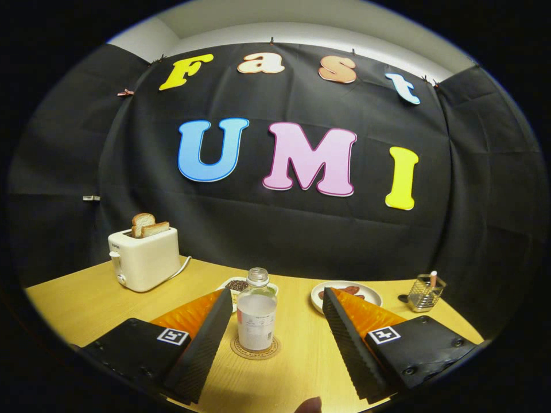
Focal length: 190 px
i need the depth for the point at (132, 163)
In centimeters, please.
Depth: 74.7 centimetres.
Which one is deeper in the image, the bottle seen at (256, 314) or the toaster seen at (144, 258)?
It would be the toaster.
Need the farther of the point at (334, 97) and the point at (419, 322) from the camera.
The point at (334, 97) is further away.
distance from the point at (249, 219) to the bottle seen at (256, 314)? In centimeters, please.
Somewhere around 52.8 centimetres.
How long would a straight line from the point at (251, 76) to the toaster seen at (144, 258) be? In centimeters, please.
roughly 93.0 centimetres
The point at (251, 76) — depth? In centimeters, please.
Close to 68.0 centimetres.
